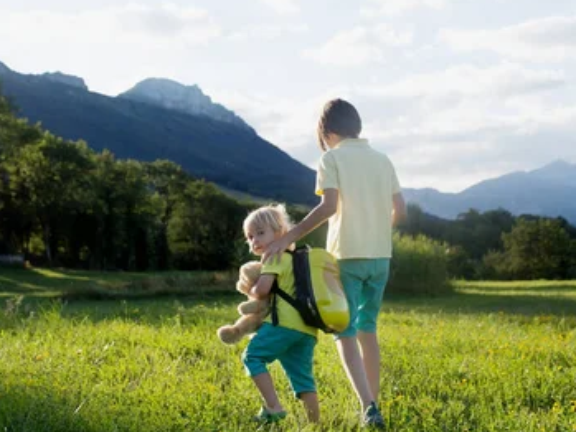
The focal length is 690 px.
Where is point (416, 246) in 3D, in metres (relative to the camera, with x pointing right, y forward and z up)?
(5.89, 31.16, -1.40)

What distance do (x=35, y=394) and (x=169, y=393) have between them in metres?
0.84

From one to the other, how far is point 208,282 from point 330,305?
2500cm

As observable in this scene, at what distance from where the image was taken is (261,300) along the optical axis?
4.43 metres

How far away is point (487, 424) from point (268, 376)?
139 centimetres

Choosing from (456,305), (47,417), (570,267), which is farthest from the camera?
(570,267)

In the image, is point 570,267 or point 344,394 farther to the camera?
point 570,267

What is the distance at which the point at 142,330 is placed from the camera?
303 inches

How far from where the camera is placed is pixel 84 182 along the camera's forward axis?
208 feet

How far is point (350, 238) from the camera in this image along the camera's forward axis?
15.3 ft

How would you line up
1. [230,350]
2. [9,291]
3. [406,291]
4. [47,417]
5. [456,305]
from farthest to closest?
1. [9,291]
2. [406,291]
3. [456,305]
4. [230,350]
5. [47,417]

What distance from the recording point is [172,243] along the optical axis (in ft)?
257

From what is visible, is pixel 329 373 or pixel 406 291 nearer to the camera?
pixel 329 373

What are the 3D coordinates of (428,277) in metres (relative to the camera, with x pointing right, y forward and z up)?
(6.37, 30.94, -2.81)

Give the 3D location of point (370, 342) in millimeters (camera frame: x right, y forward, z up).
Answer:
(577, 4793, -876)

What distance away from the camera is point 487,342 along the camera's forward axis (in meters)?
7.73

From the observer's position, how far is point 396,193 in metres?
5.07

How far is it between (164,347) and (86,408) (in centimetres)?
231

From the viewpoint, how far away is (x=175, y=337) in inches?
284

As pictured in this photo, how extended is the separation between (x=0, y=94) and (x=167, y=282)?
2520cm

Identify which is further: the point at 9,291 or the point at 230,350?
the point at 9,291

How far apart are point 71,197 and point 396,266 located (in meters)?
39.0

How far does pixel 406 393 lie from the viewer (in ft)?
17.3
